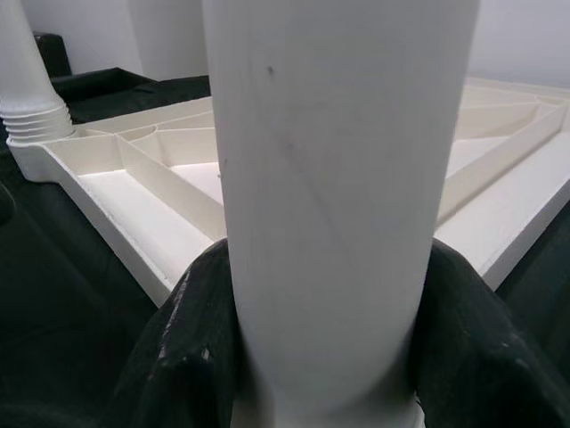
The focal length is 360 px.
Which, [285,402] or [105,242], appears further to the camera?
[105,242]

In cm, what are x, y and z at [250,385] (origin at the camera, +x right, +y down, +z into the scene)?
(-0.7, 3.4, 6.9)

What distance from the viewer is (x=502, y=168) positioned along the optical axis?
26.5 cm

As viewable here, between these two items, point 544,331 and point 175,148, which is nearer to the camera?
point 544,331

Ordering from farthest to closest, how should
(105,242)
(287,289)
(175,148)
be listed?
(175,148), (105,242), (287,289)

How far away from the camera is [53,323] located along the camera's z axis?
6.57 inches

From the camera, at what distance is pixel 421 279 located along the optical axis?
0.202 feet

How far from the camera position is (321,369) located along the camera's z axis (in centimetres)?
6.1

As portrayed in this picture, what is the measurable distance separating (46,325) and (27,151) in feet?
0.579

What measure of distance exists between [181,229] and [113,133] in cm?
13.3

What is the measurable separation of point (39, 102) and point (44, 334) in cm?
20.7

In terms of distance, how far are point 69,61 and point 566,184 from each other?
94.6cm

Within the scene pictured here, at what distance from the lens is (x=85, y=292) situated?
7.31 inches

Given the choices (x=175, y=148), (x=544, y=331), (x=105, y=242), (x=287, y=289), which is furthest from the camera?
(x=175, y=148)

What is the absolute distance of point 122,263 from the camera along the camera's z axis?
8.05 inches

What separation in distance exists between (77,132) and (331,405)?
33.0cm

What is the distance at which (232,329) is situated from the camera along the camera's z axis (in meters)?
0.063

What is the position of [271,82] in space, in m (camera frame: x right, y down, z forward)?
(-0.002, -0.019, 0.053)

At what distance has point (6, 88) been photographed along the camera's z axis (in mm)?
274

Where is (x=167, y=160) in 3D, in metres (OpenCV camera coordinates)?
(-0.104, -0.043, 0.318)

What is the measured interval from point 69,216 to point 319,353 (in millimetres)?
249

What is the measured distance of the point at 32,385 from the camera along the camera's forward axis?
5.43 inches

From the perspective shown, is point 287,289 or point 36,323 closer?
point 287,289
